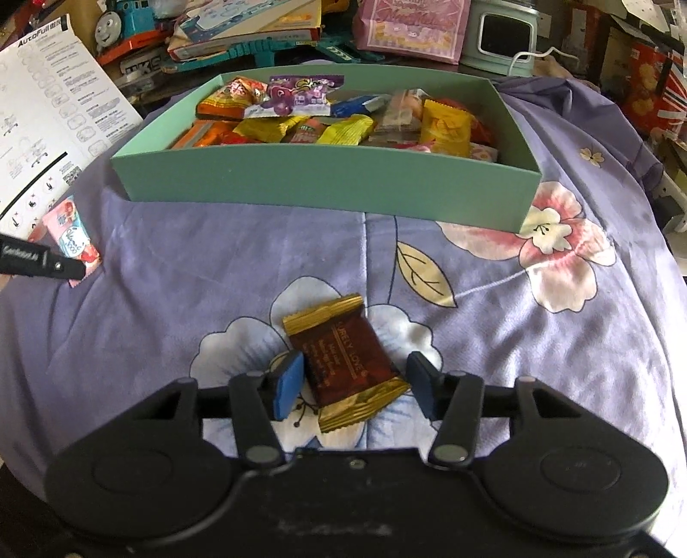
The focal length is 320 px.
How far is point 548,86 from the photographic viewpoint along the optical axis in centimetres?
39.1

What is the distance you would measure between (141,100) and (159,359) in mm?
694

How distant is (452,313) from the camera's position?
18.4 centimetres

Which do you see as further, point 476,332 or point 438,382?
point 476,332

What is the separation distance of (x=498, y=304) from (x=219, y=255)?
19.4cm

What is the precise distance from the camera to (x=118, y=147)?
0.368 m

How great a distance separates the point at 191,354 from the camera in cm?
17.0

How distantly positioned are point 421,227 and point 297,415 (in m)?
0.156

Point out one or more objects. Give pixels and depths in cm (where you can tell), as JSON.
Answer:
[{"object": "toy train", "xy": [115, 21]}, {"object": "teal box", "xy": [322, 176], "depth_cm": 22.0}, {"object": "pink bag", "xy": [411, 25], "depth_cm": 44.8}, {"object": "small pale green appliance", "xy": [502, 34], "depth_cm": 43.9}]

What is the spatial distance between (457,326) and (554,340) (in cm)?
6.5

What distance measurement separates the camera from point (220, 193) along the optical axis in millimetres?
246

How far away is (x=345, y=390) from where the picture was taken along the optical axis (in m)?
0.150

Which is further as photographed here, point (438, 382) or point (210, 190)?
point (210, 190)

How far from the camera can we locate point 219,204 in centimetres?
25.3

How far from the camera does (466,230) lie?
229 millimetres

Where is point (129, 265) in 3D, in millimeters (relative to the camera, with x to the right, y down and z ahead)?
(-184, -15, 211)

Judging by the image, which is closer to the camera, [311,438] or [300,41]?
[311,438]

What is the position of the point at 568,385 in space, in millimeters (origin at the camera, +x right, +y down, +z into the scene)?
(125, 60, 151)
